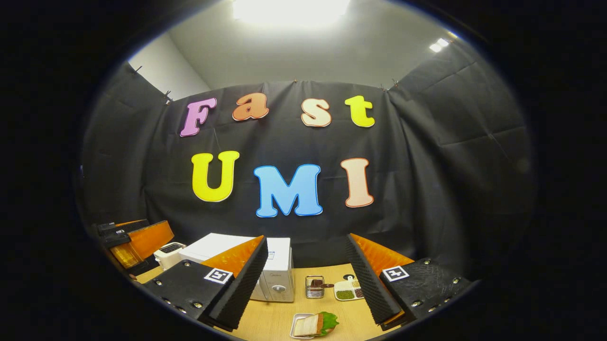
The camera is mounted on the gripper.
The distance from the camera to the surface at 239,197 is 727 millimeters.
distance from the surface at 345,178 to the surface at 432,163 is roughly 531 millimeters
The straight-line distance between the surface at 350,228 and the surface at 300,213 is 292 millimeters.
